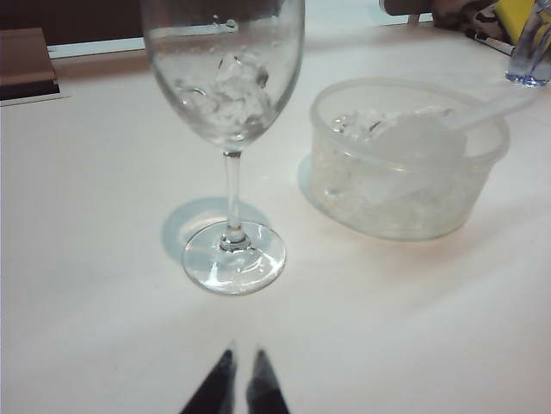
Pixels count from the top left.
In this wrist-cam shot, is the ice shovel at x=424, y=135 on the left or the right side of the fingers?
Right.
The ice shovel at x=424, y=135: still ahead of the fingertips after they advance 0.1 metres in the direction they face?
yes
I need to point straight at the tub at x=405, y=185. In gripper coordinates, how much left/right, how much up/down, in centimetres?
In the gripper's frame, pointing the fingers straight at the tub at x=405, y=185 calls for a shift of 9.3 centimetres to the right and 4.0 centimetres down.
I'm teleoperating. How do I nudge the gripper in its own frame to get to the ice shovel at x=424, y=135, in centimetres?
Go 12.9 centimetres to the right, 3.0 centimetres down and 26.3 centimetres forward.
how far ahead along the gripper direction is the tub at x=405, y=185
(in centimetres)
18.4 centimetres.
